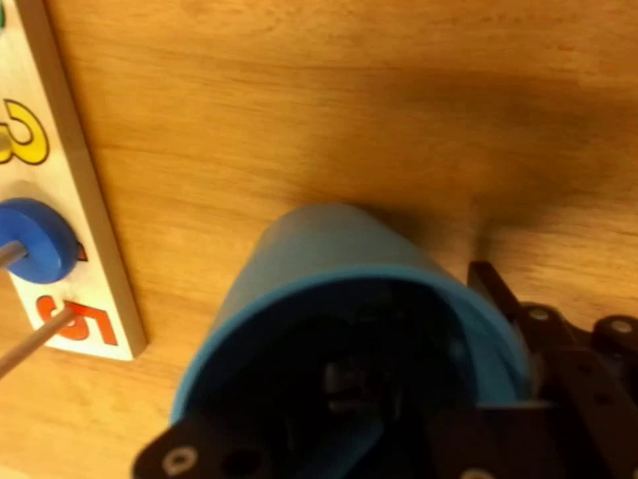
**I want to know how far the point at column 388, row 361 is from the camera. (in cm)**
10 cm.

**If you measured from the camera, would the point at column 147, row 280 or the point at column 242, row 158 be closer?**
The point at column 242, row 158.

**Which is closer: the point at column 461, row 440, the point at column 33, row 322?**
The point at column 461, row 440.

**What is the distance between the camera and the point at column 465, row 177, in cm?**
16 cm.

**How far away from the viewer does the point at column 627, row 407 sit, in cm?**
8 cm.

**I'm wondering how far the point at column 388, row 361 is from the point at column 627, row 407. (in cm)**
4 cm.

